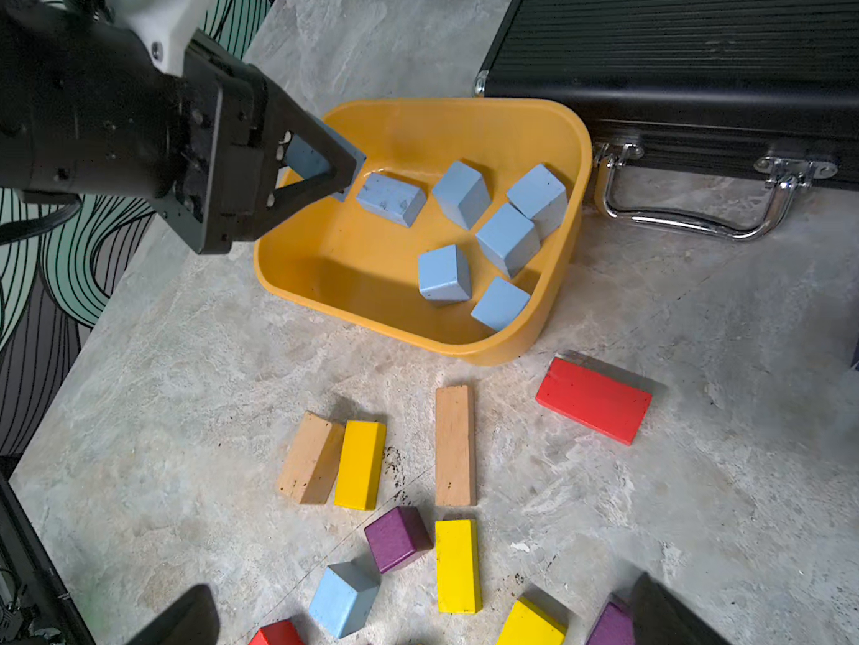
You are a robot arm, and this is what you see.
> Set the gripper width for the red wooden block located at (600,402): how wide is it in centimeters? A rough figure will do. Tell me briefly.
It measures about 3 centimeters.
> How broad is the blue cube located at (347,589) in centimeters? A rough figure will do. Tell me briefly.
I'd say 4 centimeters.
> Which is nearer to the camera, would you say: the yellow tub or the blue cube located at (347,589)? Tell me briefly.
the blue cube
